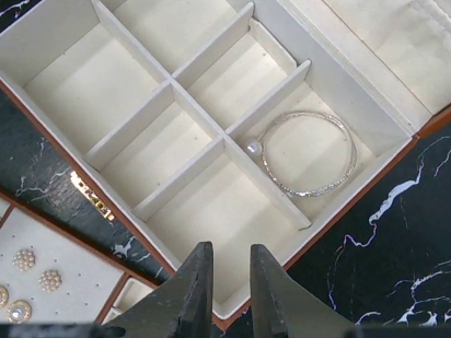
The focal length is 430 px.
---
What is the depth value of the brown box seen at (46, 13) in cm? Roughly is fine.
From where the picture was taken, the brown box seen at (46, 13) is about 28 cm away.
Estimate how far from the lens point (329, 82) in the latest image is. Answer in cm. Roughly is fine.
The distance between the lens and point (329, 82) in the latest image is 30 cm.
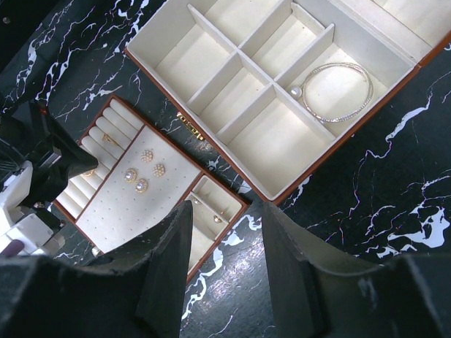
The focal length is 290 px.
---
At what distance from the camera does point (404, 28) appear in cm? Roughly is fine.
In this image, the depth of point (404, 28) is roughly 24 cm.
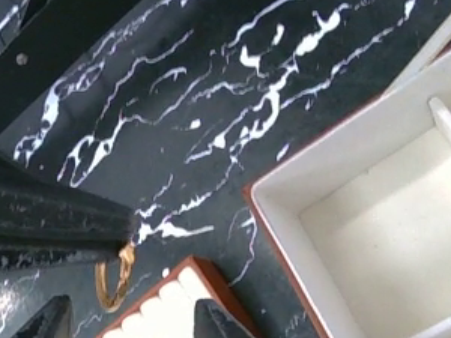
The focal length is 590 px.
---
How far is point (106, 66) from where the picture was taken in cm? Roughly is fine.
Judging by eye, point (106, 66) is 40 cm from the camera.
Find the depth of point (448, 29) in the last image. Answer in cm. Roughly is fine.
The camera is separated from point (448, 29) in the last image by 22 cm.
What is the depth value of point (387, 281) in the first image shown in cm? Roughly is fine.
The camera depth at point (387, 281) in the first image shown is 31 cm.
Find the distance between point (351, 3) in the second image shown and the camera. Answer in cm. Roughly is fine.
Judging by eye, point (351, 3) in the second image shown is 25 cm from the camera.
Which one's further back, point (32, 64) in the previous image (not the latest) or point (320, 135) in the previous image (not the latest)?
Depth comparison of point (32, 64) in the previous image (not the latest) and point (320, 135) in the previous image (not the latest): the farther is point (32, 64) in the previous image (not the latest).
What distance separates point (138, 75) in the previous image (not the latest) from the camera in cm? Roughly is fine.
Looking through the camera, point (138, 75) in the previous image (not the latest) is about 37 cm away.
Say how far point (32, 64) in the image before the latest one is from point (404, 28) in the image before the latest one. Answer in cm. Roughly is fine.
In the real scene, point (32, 64) in the image before the latest one and point (404, 28) in the image before the latest one are separated by 47 cm, point to point.
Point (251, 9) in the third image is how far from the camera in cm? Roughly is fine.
Point (251, 9) in the third image sits 36 cm from the camera.
